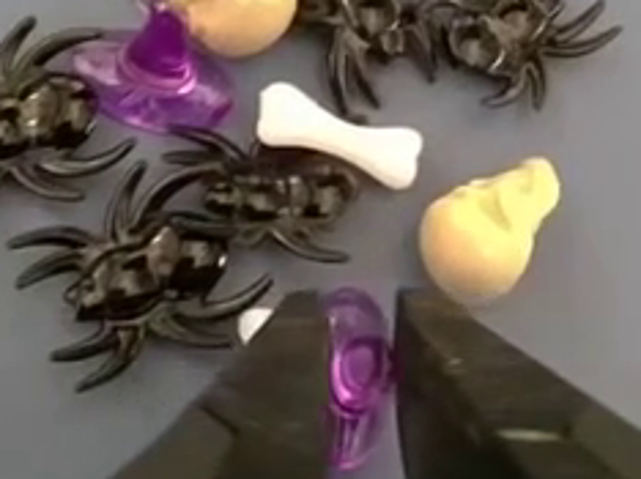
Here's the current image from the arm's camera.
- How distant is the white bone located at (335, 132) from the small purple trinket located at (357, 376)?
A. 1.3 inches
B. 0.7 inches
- A.
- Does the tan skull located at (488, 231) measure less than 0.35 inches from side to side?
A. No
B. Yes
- A.
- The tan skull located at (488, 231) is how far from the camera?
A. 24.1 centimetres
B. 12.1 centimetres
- B.
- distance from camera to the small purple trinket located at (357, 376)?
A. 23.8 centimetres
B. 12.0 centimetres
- B.
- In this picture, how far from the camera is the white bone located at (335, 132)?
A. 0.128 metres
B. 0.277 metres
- A.
